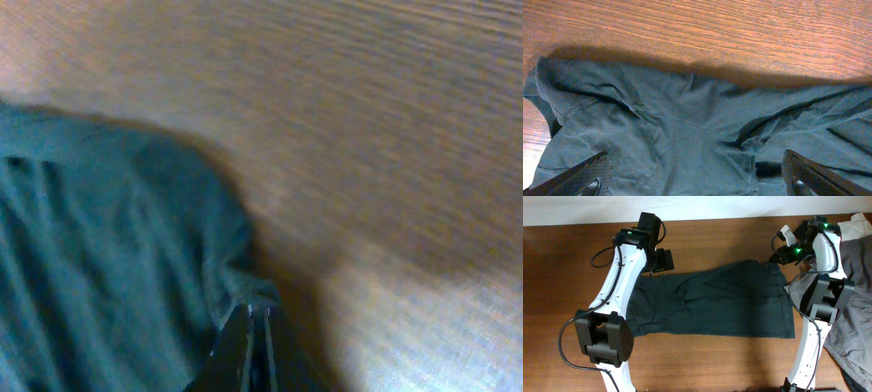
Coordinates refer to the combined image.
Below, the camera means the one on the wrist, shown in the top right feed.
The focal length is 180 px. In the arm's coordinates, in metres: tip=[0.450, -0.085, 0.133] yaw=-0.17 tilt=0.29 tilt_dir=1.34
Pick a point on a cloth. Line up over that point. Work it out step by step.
Cloth: pixel (686, 125)
Spot straight below the gripper: (695, 109)
Gap right in the picture ~ -0.011 m
Gap up in the picture ~ -0.021 m
Picture right, in the arm's axes = (cos(yaw), sin(yaw)) = (cos(-0.17), sin(-0.17)) = (0.986, -0.169)
Picture up, in the arm's axes = (-sin(yaw), cos(yaw)) = (0.169, 0.986)
Move = gap right * picture right + gap up * picture up = -0.011 * (0.986, -0.169) + (-0.021) * (0.169, 0.986) = (-0.014, -0.019) m
Goal = tip + move = (0.450, -0.085) + (-0.014, -0.019) = (0.436, -0.104) m
Distance to move = sqrt((-0.014)**2 + (-0.019)**2) = 0.024 m
Lined up before the move (within 0.02 m)? 0.024 >= 0.02, so no
